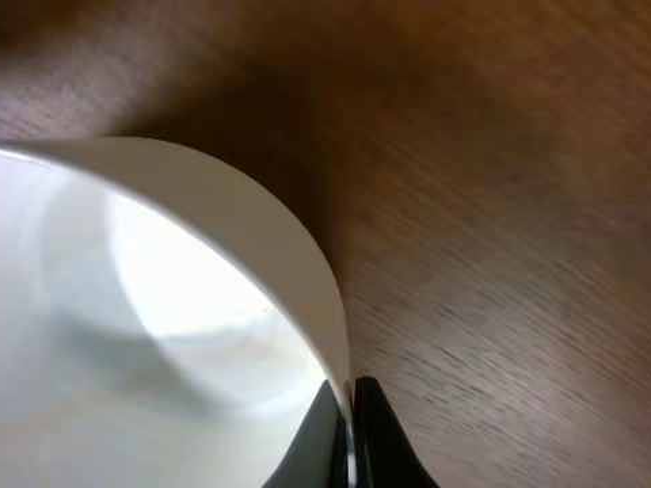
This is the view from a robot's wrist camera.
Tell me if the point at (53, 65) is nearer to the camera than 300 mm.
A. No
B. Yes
B
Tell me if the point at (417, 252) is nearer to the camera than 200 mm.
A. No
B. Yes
B
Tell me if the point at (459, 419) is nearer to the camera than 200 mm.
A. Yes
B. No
A
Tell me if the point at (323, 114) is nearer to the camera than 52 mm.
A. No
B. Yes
A
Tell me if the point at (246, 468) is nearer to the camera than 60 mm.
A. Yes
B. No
B
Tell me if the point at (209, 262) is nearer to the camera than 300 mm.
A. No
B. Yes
B
